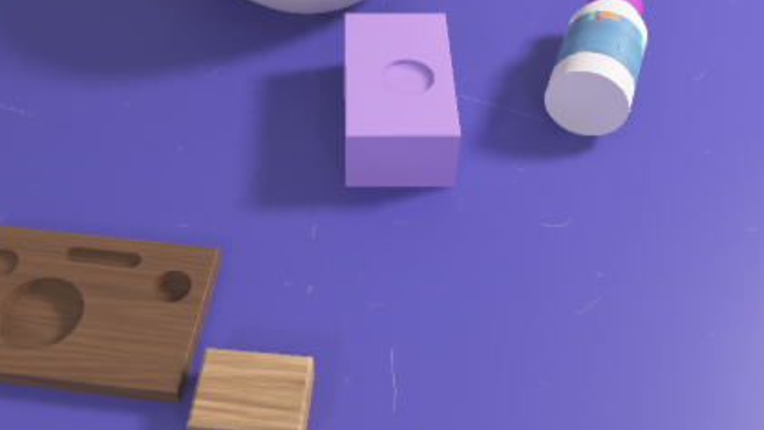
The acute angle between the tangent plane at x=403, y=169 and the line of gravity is 0 degrees.
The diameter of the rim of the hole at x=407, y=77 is 27 millimeters.
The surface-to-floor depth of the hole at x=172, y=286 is 8 millimeters.
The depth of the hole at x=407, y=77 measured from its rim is 3 millimeters.
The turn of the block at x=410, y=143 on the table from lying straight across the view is 88 degrees.
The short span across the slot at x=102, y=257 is 8 millimeters.
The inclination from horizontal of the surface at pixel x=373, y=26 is 0 degrees.
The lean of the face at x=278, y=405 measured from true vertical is 90 degrees.
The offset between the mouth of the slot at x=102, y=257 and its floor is 4 millimeters.
